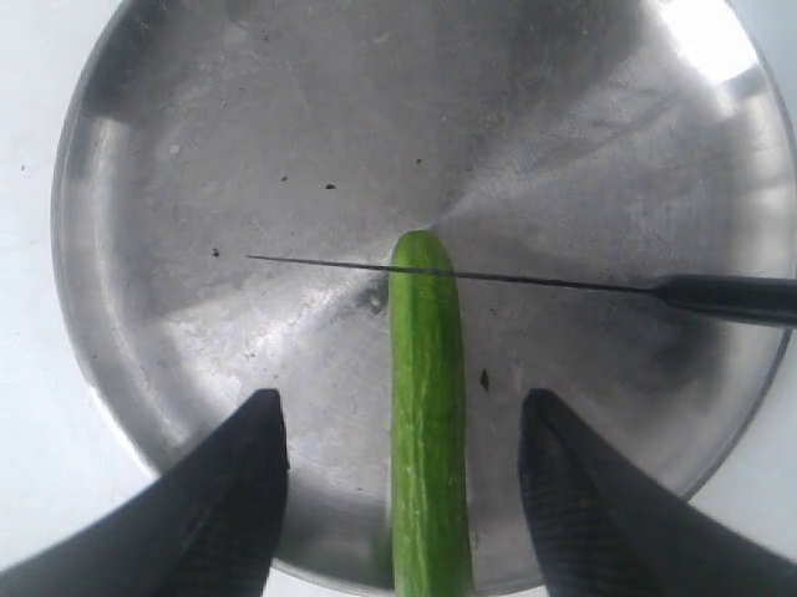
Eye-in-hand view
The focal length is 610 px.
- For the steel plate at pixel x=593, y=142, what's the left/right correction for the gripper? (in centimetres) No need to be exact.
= 7 to the right
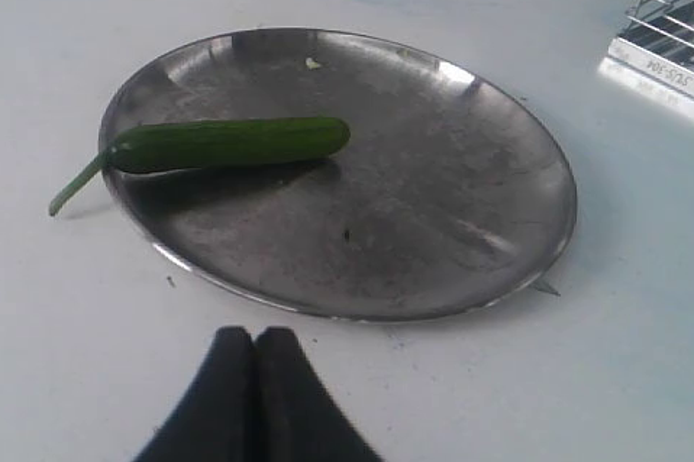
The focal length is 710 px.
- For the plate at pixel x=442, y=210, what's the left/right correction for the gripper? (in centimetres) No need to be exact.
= 10 to the right
